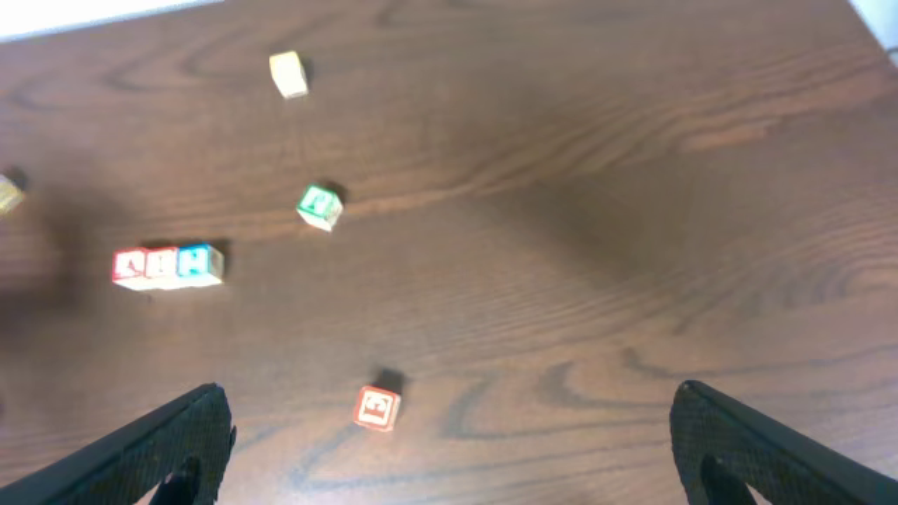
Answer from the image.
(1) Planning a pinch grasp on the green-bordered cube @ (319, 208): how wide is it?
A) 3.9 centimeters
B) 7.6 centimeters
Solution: A
